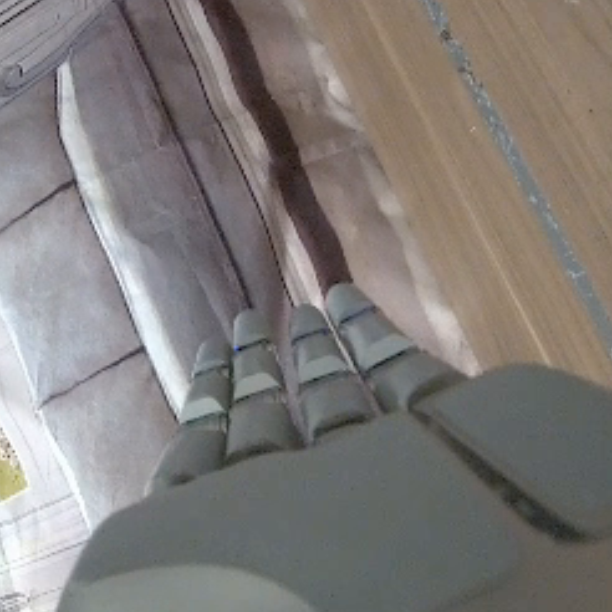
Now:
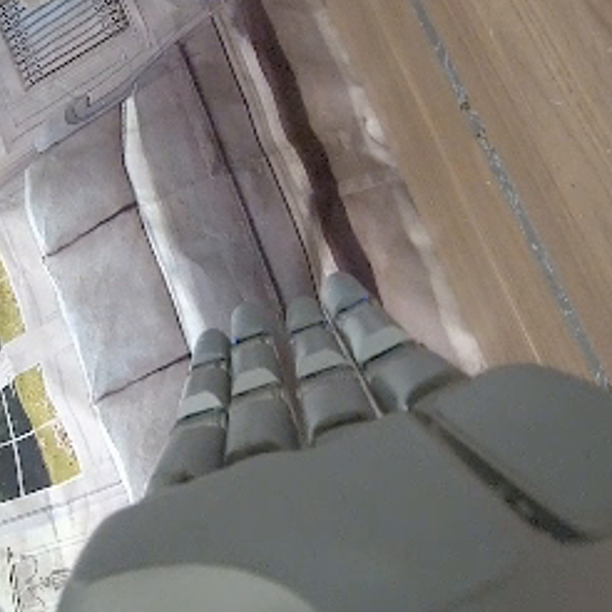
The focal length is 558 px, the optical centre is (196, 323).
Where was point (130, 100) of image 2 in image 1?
[65, 66]
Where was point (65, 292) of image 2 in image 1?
[0, 284]
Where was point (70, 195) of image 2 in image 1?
[1, 175]
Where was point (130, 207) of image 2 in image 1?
[68, 186]
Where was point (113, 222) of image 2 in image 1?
[50, 203]
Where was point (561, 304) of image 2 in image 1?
[566, 265]
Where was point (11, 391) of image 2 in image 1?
out of view
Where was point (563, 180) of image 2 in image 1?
[577, 106]
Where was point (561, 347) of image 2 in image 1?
[564, 316]
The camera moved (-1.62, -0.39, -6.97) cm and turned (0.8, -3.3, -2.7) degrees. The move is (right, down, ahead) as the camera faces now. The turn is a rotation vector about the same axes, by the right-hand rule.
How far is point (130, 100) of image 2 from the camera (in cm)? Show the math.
Match in image 1: (65, 66)
Lens distortion: small, but non-square pixels can throw off triangulation
Depth by eye ≈ 72.5 cm
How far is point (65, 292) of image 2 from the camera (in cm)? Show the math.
Match in image 1: (0, 284)
Lens distortion: small
Without the rotation = (0, 284) rotated by (-0.8, 3.3, 2.7) degrees = (37, 284)
Shift in x = 37 - 65 = -28 px
Pixels from centre = 37 - 196 = -159 px
Depth = (focal length × move right - pixels from centre × move ahead) / shift = (558 × (-1.62) - (-159) × (-6.97)) / (-28) = (-903.96 - 1108.23) / (-28) = -2012.19 / (-28) = 71.9 cm
